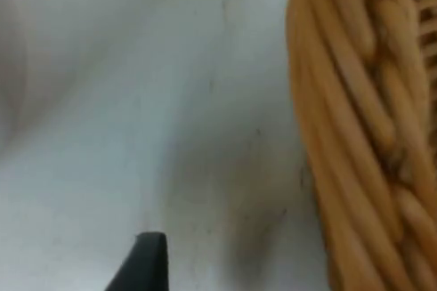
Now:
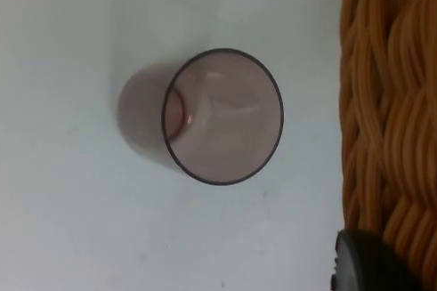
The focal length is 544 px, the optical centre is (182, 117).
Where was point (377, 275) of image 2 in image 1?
on the gripper
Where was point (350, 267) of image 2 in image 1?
on the gripper
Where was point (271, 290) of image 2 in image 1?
out of view
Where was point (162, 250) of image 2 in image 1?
out of view
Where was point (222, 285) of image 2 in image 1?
out of view
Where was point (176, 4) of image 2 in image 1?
out of view
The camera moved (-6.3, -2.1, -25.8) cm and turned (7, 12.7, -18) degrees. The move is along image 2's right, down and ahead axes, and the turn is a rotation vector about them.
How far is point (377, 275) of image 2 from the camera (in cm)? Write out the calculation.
In image 1: it moves with the camera, so can't triangulate
Estimated depth ≈ 12.0 cm
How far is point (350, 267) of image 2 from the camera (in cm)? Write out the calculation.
In image 1: it moves with the camera, so can't triangulate
Estimated depth ≈ 12.3 cm
